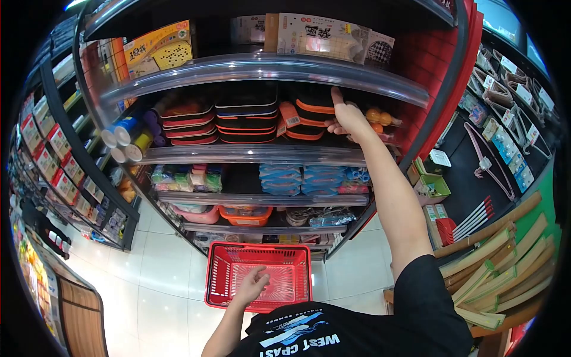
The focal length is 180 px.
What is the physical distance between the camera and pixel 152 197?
2.175 ft

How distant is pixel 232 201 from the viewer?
2.405 feet

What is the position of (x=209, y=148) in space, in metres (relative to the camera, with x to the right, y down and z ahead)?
(-0.238, -0.099, 0.514)

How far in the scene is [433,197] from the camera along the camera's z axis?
1.368 m

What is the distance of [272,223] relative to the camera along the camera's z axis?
94.3cm

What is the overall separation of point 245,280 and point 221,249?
1.228 feet

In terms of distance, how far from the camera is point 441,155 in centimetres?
147.7

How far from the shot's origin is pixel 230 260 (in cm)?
90.9

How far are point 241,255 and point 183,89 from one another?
2.710 feet

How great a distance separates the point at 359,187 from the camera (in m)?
0.702

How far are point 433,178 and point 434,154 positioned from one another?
0.270 m

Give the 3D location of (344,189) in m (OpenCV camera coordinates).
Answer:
(0.221, 0.031, 0.690)

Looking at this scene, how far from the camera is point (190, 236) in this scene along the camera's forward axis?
39.00 inches

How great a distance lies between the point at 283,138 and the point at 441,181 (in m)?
2.013

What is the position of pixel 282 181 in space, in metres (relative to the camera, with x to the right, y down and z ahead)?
(-0.017, -0.001, 0.652)

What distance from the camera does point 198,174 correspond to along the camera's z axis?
1.985 feet

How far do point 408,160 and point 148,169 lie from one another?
37.72 inches

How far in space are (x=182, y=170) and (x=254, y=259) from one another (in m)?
0.595
